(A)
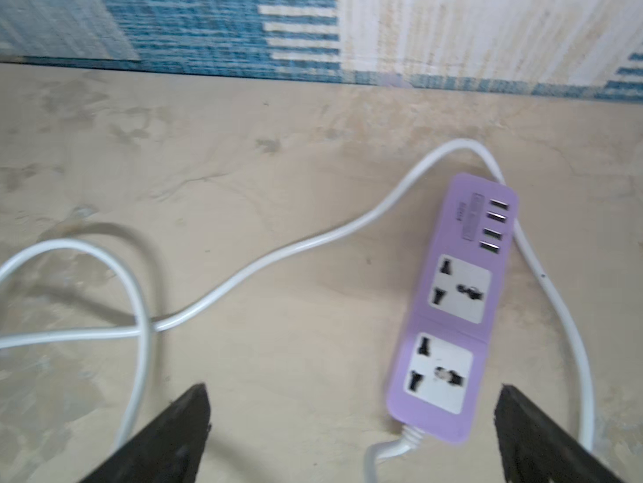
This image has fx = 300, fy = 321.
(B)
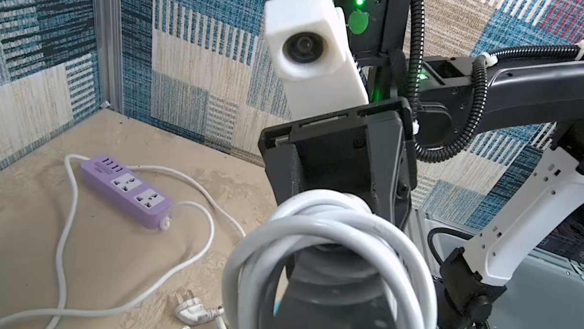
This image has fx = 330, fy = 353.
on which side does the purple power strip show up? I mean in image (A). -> right
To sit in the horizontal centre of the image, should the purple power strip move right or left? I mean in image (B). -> right
